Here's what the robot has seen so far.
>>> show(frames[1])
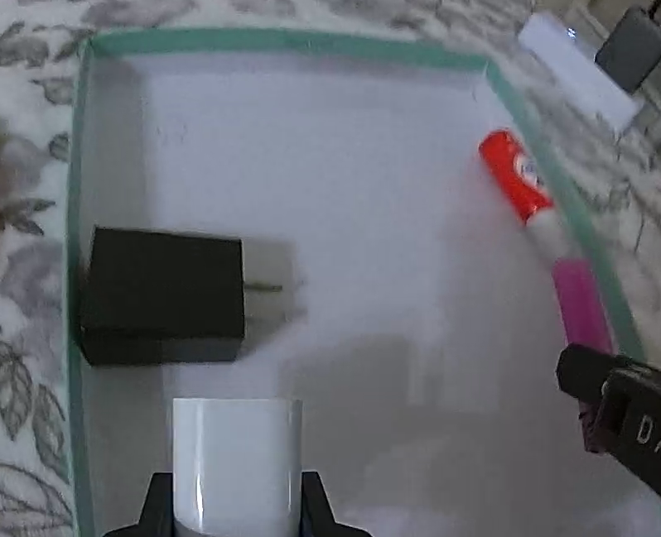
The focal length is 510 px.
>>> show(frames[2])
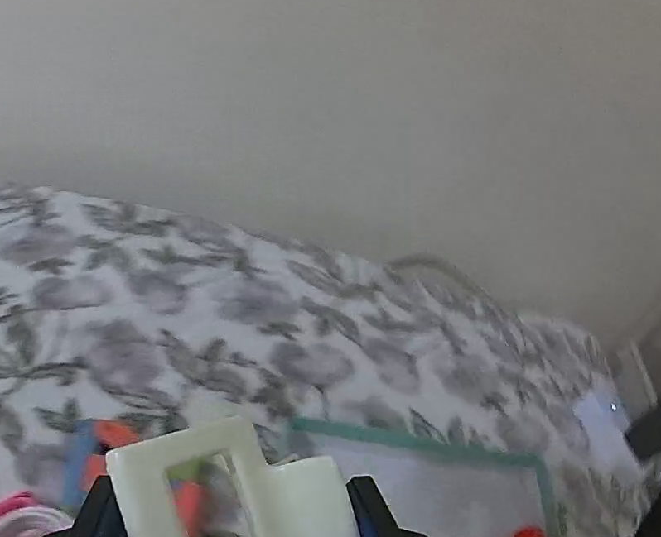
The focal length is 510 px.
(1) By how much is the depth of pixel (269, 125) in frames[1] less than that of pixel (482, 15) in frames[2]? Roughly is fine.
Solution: 19 cm.
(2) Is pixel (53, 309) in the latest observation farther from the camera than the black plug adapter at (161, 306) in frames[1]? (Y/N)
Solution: Y.
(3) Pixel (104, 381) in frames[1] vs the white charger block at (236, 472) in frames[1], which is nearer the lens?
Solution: The white charger block at (236, 472) in frames[1].
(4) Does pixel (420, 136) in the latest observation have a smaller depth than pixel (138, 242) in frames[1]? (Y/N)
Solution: N.
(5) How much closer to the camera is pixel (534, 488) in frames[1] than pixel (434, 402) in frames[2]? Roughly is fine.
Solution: 25 cm.
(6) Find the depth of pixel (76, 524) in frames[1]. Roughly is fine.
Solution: 12 cm.
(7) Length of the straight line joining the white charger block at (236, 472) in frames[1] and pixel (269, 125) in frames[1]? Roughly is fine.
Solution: 18 cm.
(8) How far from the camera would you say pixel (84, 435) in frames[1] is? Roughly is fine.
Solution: 14 cm.
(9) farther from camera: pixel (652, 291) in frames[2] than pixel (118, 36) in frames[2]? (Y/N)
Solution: Y.
